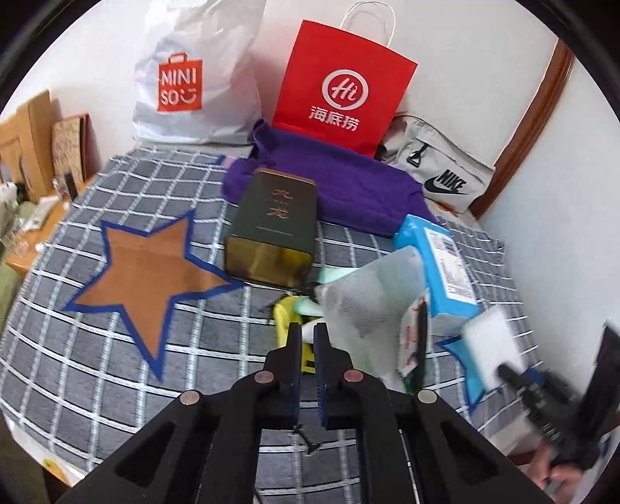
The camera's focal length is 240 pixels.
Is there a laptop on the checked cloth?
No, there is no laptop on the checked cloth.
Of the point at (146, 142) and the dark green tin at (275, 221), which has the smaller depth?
The dark green tin at (275, 221).
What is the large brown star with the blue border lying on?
The gray checked cloth
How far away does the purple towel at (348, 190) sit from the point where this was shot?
About 39.3 cm.
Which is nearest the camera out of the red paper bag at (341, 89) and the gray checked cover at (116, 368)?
The gray checked cover.
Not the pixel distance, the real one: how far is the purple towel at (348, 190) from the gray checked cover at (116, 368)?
About 40.9 cm.
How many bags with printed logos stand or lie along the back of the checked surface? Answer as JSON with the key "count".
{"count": 3}
